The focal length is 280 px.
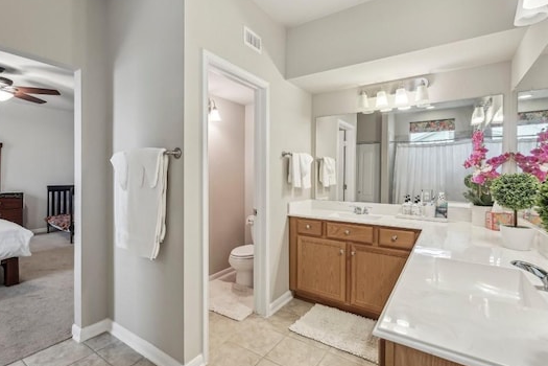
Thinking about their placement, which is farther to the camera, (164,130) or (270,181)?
(270,181)

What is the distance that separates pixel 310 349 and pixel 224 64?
2.15m

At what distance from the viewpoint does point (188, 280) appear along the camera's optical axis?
5.63 ft

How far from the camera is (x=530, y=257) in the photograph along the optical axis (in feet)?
4.96

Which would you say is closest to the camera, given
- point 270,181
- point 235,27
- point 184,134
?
point 184,134

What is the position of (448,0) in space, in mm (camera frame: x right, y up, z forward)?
(1211, 1278, 1999)

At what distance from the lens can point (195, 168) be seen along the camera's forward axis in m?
1.75

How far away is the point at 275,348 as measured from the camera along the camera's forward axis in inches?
81.1

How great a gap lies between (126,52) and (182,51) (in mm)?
639

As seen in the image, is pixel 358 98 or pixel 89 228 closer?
pixel 89 228

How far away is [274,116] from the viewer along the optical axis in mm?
2534

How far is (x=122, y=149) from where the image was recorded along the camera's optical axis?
2010 mm

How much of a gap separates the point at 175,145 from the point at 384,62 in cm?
179

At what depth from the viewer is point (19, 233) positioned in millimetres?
2911

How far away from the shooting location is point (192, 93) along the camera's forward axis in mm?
1702

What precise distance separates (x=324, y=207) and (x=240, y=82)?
1644 millimetres

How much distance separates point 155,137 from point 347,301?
2115 mm

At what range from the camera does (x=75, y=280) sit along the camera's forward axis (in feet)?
6.75

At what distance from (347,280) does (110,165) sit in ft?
7.37

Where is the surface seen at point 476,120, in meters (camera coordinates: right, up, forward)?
(1.66, 0.52, 2.40)

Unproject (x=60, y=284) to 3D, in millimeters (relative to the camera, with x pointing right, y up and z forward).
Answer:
(-2464, -1166, 3030)

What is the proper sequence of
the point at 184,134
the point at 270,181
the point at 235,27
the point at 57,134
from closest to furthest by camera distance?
the point at 184,134 → the point at 235,27 → the point at 270,181 → the point at 57,134

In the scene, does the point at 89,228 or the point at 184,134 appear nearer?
the point at 184,134
